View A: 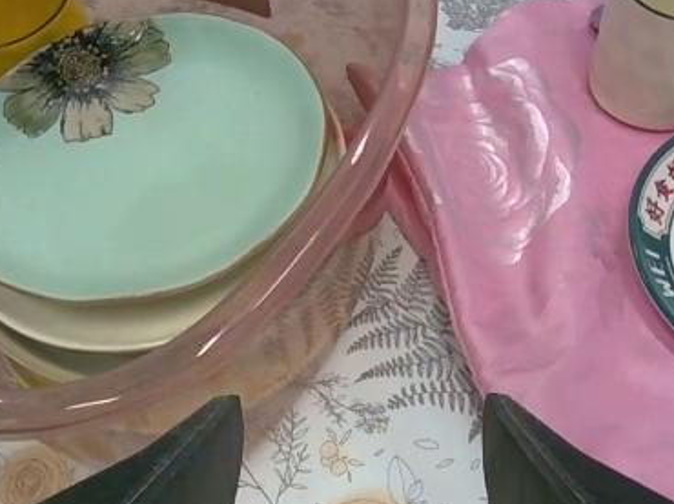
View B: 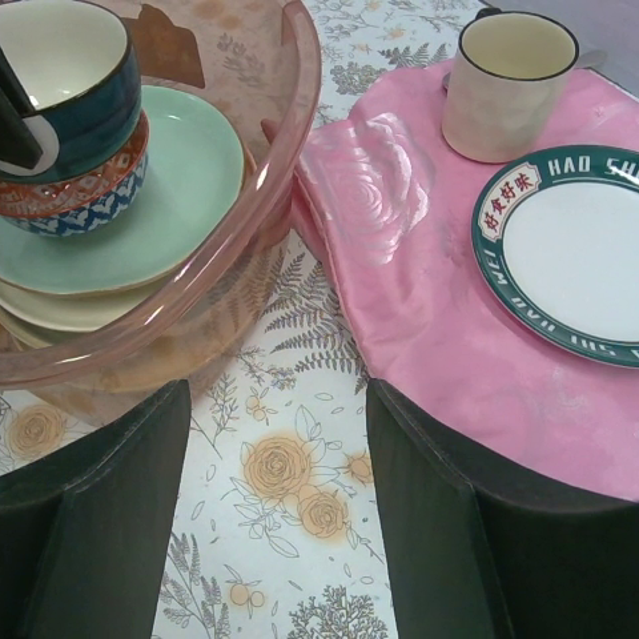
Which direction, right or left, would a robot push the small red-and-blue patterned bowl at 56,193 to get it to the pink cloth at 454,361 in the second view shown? right
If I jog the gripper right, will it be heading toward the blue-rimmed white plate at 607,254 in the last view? Yes
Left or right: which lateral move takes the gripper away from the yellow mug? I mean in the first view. right
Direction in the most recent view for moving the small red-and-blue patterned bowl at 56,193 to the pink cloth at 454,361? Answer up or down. down
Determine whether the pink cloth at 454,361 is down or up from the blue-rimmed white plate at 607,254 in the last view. down
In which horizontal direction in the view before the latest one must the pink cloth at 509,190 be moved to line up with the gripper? left
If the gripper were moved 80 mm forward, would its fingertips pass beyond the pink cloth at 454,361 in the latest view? No
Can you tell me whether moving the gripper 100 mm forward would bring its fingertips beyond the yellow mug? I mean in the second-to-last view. No
